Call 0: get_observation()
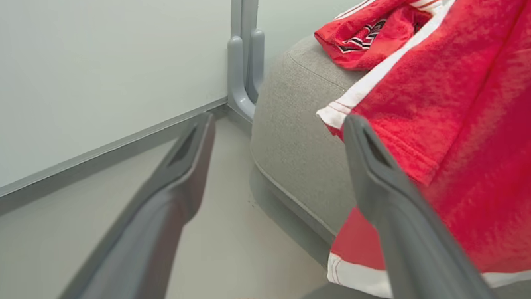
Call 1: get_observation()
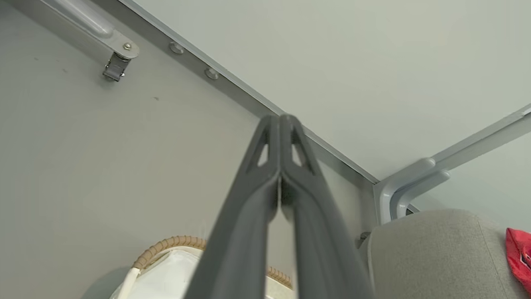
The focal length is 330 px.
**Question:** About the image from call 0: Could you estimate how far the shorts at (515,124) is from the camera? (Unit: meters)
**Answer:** 0.210

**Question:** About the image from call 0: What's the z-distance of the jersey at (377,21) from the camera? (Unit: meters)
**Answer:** 0.436

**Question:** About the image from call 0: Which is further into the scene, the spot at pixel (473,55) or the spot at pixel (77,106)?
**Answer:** spot at pixel (77,106)

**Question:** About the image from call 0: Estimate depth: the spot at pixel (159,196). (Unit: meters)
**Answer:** 0.084

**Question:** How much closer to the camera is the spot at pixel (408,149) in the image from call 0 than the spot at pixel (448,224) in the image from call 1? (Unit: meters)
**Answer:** 0.365

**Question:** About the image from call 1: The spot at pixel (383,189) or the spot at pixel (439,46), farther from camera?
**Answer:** spot at pixel (383,189)

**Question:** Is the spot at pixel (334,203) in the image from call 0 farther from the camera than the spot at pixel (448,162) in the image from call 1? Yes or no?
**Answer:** No.

